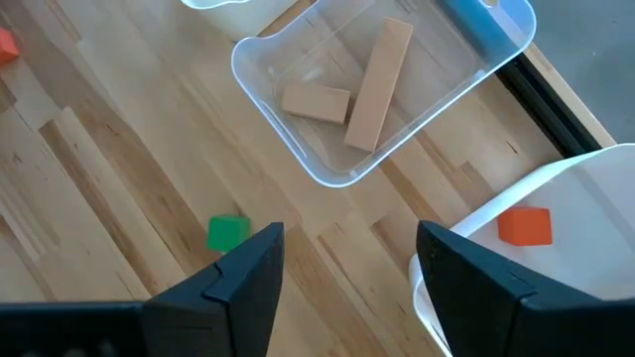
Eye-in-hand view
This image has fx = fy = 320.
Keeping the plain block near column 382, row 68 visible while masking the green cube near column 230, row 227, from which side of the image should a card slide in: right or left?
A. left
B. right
A
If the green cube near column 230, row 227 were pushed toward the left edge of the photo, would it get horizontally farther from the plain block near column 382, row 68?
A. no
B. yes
B
